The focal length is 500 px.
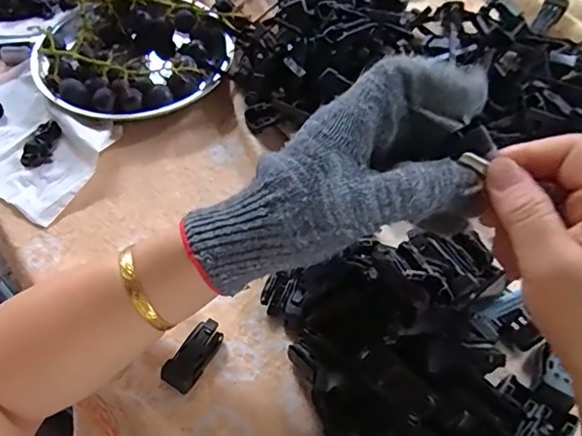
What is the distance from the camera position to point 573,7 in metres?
0.569

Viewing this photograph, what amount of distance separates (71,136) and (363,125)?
27.9 cm

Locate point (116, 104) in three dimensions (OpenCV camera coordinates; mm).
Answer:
(-155, -101, 429)

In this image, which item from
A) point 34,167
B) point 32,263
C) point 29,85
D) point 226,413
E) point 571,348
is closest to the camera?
point 571,348

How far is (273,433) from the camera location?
0.981 feet

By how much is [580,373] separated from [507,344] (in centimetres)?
11.7

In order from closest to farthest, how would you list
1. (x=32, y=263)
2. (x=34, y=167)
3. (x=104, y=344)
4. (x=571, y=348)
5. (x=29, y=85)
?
(x=571, y=348), (x=104, y=344), (x=32, y=263), (x=34, y=167), (x=29, y=85)

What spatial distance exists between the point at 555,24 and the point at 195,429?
507 mm

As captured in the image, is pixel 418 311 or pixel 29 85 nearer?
pixel 418 311

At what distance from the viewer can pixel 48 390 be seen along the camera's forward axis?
26.8 centimetres

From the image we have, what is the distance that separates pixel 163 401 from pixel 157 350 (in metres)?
0.034

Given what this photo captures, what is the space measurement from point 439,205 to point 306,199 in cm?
6.3

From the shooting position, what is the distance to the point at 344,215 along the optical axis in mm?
238

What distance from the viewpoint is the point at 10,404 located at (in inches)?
10.36

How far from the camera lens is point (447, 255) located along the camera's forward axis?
34.9cm

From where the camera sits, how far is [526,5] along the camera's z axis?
0.563 metres

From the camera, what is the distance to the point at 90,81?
0.446m

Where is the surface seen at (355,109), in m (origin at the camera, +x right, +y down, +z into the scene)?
(0.028, -0.050, 0.247)

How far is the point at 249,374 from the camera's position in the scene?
0.317 m

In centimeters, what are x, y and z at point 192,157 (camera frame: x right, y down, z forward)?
(-8.5, -5.1, 42.3)

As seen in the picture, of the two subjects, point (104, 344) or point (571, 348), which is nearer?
point (571, 348)

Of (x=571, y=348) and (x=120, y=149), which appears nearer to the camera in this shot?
(x=571, y=348)

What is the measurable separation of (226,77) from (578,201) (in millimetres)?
311
